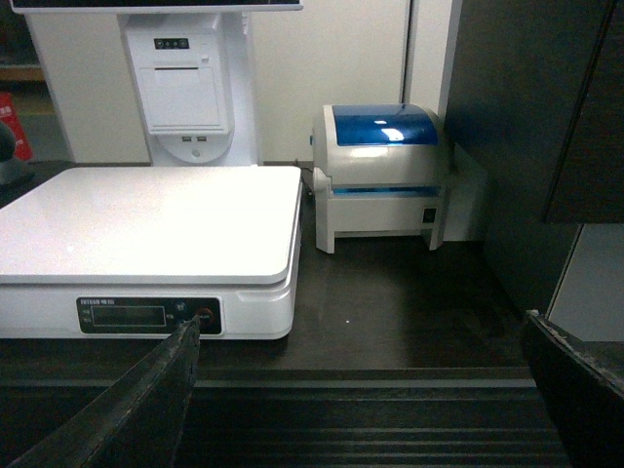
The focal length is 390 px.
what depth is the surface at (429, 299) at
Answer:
Maybe 45 centimeters.
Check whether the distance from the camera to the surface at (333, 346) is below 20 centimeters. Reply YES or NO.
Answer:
NO
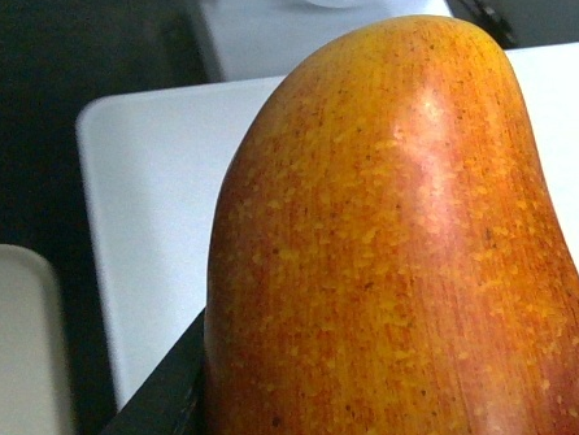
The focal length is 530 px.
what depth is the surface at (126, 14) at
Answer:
Maybe 41 centimeters.
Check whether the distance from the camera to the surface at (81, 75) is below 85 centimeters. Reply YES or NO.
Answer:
YES
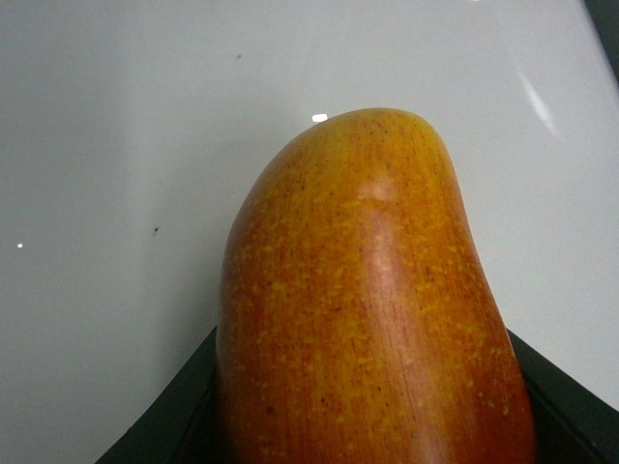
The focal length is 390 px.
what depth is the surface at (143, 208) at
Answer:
Maybe 11 centimeters.
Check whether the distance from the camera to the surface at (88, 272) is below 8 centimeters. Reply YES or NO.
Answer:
NO
